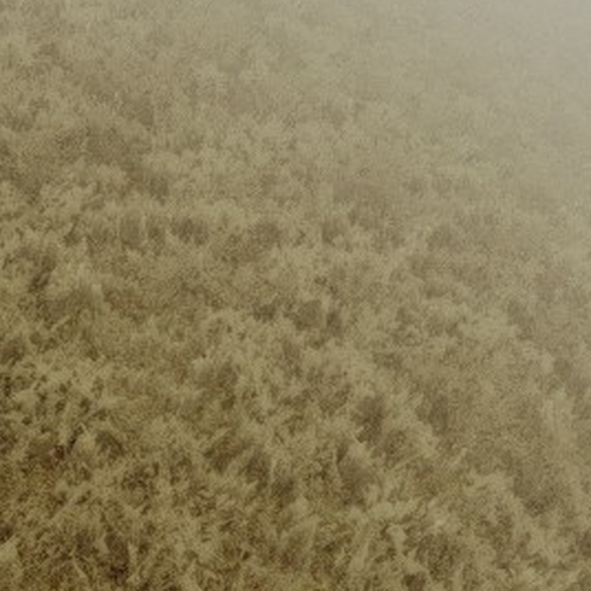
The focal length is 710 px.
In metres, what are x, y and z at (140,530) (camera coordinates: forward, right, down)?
(4.21, -0.85, 1.26)

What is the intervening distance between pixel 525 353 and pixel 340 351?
211 cm

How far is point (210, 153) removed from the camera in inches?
255

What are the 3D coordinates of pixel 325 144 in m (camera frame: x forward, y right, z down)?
(7.80, 0.34, -1.73)

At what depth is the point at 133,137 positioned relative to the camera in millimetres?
6594

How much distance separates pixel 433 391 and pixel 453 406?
0.99 ft

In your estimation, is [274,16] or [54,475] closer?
[54,475]

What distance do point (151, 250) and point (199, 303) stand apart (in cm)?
73

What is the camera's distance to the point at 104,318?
16.3 feet

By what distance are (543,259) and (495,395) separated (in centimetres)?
260

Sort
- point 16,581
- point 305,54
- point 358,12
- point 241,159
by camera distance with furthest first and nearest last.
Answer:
1. point 358,12
2. point 305,54
3. point 241,159
4. point 16,581

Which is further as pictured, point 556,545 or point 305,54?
point 305,54

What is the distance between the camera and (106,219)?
229 inches

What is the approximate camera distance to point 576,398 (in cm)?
663

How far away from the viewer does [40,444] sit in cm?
444

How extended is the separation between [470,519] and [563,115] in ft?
29.3

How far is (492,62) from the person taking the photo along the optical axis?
1160 cm

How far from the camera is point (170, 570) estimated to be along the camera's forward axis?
395 centimetres

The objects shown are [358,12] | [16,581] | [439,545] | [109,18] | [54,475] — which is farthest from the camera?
[358,12]

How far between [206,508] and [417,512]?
1323 millimetres

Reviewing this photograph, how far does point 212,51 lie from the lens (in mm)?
8414

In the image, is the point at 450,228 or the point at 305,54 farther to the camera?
the point at 305,54

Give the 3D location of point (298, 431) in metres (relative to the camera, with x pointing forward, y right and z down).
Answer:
(4.87, 0.03, 0.85)
